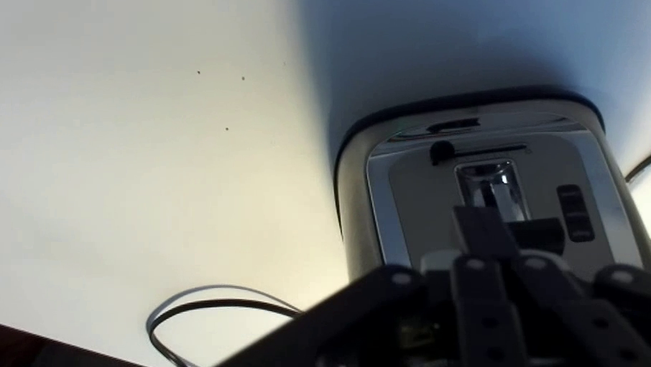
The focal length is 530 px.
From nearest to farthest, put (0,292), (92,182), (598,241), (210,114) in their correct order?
1. (598,241)
2. (210,114)
3. (92,182)
4. (0,292)

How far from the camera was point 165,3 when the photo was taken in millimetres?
286

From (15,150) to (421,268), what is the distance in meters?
0.274

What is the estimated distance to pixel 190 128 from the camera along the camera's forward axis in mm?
344

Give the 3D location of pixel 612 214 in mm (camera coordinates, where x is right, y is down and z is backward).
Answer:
(138, 15, -241)

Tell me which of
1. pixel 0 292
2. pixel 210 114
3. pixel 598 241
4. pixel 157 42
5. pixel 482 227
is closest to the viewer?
pixel 482 227

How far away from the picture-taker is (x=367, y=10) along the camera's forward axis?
28.4 centimetres

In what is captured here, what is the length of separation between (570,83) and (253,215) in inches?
9.38

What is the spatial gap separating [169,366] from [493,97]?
0.434 metres

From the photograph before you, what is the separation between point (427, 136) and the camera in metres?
0.294

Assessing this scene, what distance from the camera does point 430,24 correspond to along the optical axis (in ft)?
0.945

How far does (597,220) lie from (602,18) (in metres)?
0.120

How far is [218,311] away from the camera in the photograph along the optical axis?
19.35 inches

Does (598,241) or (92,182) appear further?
(92,182)

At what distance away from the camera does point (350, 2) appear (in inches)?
11.08

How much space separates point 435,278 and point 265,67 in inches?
8.40

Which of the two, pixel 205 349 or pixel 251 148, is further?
pixel 205 349

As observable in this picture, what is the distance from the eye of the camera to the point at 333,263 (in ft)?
1.447

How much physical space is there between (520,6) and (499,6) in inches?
0.47

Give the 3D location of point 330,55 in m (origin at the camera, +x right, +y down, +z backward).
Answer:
(0.003, -0.074, -0.303)

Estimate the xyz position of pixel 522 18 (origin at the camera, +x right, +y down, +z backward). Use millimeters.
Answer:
(109, -92, -283)

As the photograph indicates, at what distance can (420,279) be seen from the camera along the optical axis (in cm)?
11.8

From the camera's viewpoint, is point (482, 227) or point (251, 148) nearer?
point (482, 227)
